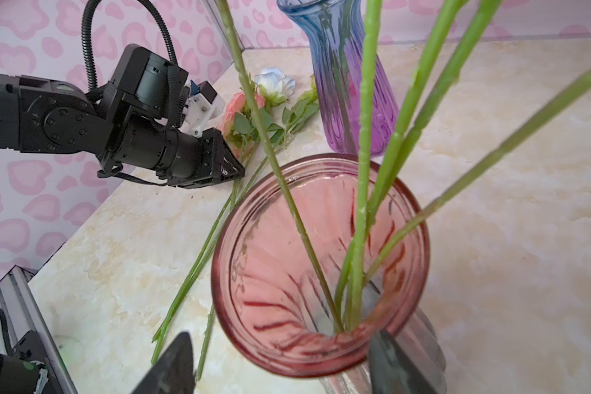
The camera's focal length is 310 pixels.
Left or right: which way must the jaws travel to line up with the pink vase near (x=220, y=258)? -> Looks like left.
Forward gap along the approach axis between gripper tips and the pink vase near (x=220, y=258) in centimeters? -> 5.6 cm or so.
